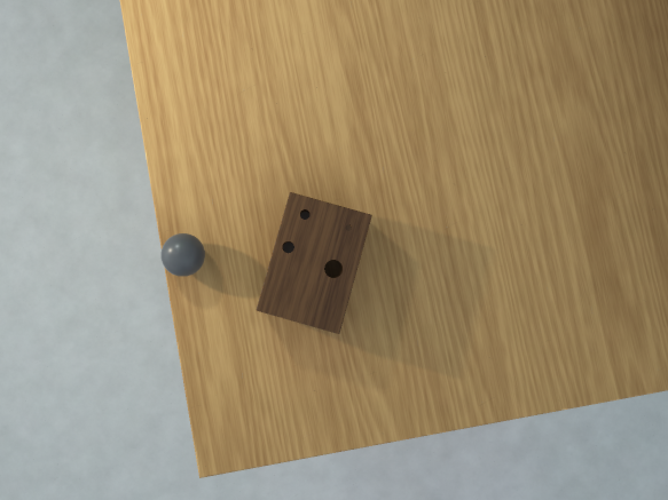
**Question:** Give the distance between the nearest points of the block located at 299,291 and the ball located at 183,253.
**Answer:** 3.3 inches

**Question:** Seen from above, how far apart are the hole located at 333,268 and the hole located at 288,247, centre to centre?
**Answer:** 2.4 inches

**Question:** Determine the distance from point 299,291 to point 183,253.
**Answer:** 5.9 inches

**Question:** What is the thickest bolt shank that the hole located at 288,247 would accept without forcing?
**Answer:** 0.6 inches

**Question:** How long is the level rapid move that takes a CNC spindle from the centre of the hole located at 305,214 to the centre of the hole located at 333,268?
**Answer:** 2.9 inches

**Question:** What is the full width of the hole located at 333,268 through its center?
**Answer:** 0.9 inches

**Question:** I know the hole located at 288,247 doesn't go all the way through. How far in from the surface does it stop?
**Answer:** 1.1 inches

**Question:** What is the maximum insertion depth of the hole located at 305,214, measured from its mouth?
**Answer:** 1.0 inches

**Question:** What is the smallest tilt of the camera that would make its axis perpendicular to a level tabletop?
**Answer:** 3 degrees

